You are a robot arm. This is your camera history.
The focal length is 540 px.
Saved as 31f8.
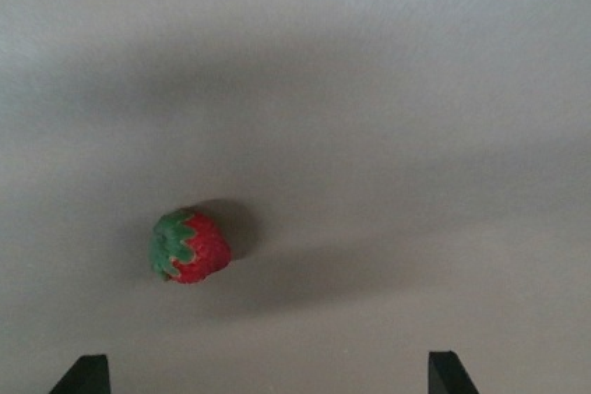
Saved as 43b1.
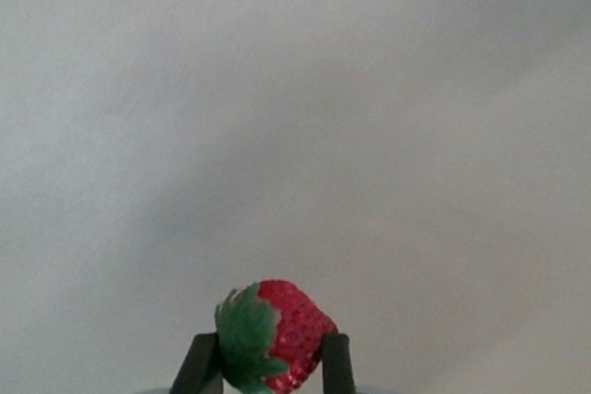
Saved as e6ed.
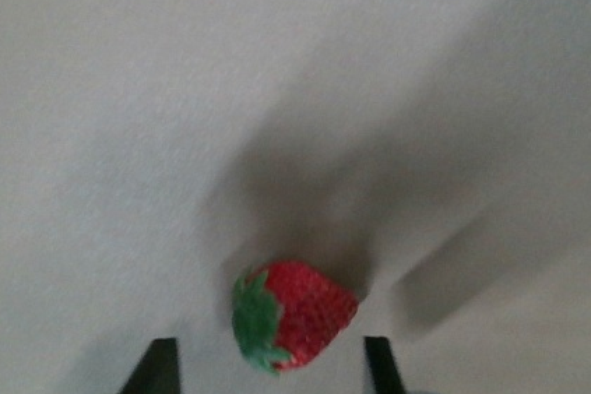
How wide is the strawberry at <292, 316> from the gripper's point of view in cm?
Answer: 3.2 centimetres
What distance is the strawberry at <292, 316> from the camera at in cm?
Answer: 14.7 centimetres
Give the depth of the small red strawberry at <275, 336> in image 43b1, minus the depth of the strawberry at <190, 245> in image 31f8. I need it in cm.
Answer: -7.8 centimetres
